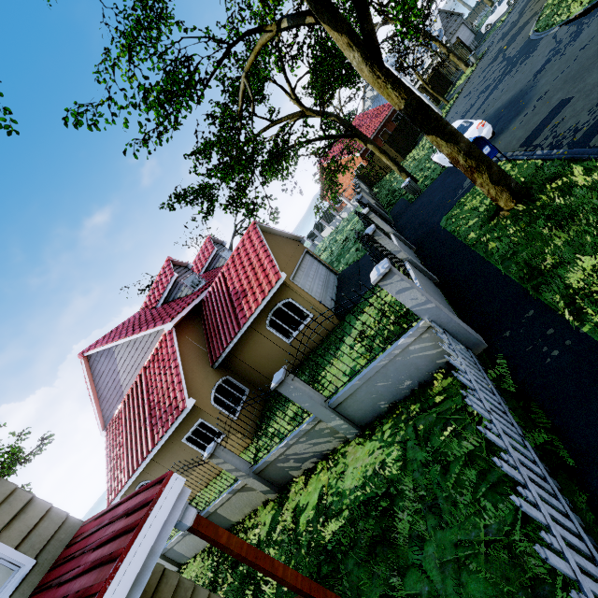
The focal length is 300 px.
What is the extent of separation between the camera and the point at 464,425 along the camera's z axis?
189 inches

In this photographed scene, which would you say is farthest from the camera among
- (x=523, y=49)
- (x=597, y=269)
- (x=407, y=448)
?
(x=523, y=49)

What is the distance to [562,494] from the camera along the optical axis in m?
3.28

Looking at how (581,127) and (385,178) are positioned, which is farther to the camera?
(385,178)

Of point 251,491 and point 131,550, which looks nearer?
point 131,550

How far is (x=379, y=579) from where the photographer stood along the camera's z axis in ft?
14.2

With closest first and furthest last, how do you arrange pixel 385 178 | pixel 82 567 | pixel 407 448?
pixel 82 567, pixel 407 448, pixel 385 178

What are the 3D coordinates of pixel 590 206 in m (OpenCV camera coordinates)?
(5.36, -1.71, 5.51)

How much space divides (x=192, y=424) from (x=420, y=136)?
3137 centimetres

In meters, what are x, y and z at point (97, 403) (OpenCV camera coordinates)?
(-12.43, 6.43, 18.45)

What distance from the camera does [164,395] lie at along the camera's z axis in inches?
552

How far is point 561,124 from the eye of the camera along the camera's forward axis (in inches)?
332

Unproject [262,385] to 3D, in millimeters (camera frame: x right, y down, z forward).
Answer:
(-1945, 4555, 15758)

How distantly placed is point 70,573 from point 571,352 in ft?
21.3

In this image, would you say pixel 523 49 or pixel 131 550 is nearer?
pixel 131 550

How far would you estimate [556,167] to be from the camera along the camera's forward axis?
7363mm

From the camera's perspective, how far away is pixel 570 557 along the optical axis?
235 cm

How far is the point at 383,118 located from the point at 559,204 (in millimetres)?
35371

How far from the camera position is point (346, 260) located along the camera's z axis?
20.4 meters

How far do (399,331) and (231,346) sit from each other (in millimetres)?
8818

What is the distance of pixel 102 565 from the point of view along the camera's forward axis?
270 centimetres

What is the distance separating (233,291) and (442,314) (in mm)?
11330

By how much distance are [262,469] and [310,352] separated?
267 inches
